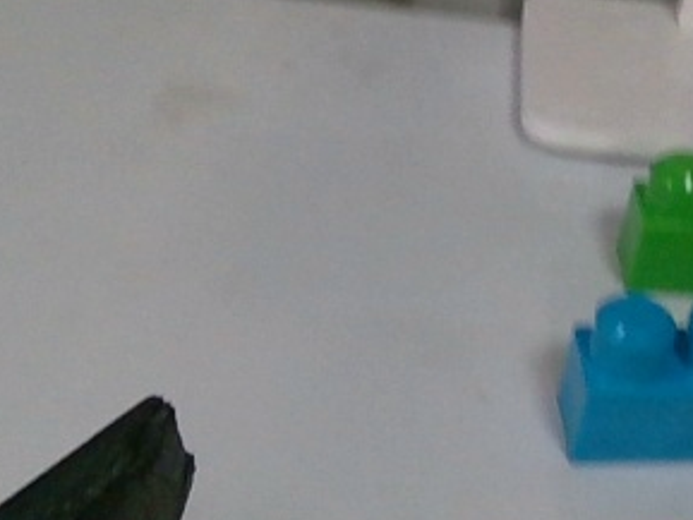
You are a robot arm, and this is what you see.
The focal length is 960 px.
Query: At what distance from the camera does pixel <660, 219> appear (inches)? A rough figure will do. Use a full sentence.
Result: In this image, the depth of pixel <660, 219> is roughly 15 in.
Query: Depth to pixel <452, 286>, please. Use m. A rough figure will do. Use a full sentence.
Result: Relative to the camera, pixel <452, 286> sits at a depth of 0.40 m.
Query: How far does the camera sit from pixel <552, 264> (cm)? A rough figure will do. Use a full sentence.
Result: Measured from the camera, pixel <552, 264> is 41 cm away.
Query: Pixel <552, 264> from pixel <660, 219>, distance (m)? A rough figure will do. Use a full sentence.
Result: The estimated distance from pixel <660, 219> to pixel <552, 264> is 0.06 m.
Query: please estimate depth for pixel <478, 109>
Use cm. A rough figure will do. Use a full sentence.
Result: Relative to the camera, pixel <478, 109> sits at a depth of 52 cm.
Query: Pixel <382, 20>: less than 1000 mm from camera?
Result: Yes
